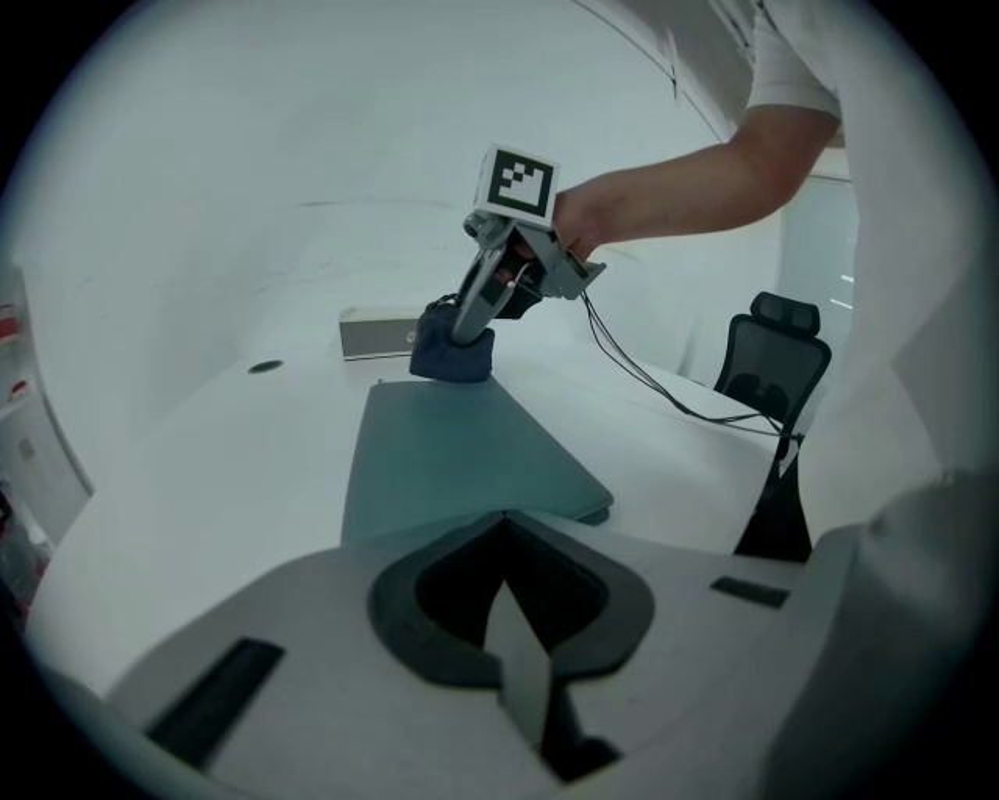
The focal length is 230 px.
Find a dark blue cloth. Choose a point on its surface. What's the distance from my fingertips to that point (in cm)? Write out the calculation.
Where the fingertips would meet: pixel (516, 506), depth ≈ 11.0 cm
Dark blue cloth: pixel (439, 360), depth ≈ 22.9 cm
Forward = object depth − fingertip depth = 22.9 − 11.0 = 11.9 cm
Right of the fingertips ≈ -6.9 cm
Down from the fingertips ≈ -9.1 cm
Distance = √(forward² + right² + down²) = √(11.9² + (-6.9)² + (-9.1)²) = 16.5 cm
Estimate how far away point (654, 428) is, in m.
0.235
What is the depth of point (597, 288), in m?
0.707
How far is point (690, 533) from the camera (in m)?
0.114
